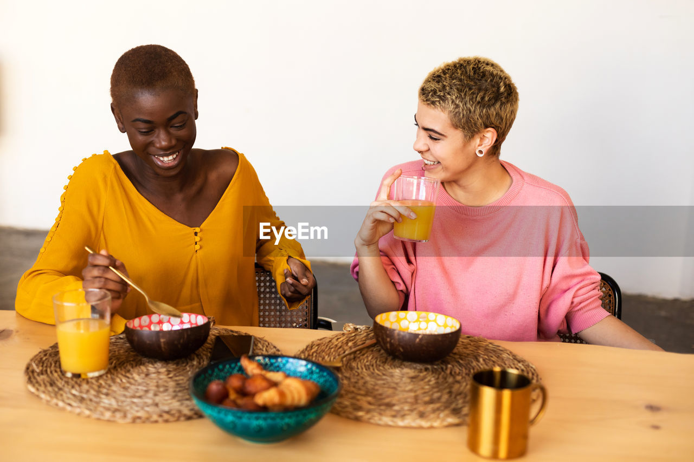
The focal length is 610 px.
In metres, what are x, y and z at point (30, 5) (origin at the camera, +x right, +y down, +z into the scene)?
(-2.33, -1.66, 4.50)

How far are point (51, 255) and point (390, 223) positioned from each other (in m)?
0.87

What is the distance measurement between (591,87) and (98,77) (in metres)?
3.44

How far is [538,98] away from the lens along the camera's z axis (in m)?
3.92

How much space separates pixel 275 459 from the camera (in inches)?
33.4

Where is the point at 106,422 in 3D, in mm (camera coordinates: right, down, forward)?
(-365, 291, 929)

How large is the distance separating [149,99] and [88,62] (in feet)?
11.2

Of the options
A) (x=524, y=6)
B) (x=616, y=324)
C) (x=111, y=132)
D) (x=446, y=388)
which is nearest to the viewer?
(x=446, y=388)

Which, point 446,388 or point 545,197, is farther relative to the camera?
point 545,197

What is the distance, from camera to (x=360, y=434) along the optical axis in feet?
3.01

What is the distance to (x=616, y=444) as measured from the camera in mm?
913

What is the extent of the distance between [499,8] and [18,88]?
3523mm

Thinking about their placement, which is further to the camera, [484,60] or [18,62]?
[18,62]

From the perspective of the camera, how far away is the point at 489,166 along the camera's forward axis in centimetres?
178

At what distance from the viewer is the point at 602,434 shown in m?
0.94

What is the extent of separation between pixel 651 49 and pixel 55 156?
4225 mm

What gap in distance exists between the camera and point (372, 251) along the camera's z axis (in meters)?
1.66

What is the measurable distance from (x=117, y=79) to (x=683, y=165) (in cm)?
361

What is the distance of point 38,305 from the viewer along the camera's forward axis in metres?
1.39

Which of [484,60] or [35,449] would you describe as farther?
[484,60]

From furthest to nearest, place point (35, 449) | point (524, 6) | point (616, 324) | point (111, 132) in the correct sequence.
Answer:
1. point (111, 132)
2. point (524, 6)
3. point (616, 324)
4. point (35, 449)

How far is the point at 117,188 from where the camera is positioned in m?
1.68

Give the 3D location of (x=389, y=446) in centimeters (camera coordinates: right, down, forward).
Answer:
(6, 31, 88)
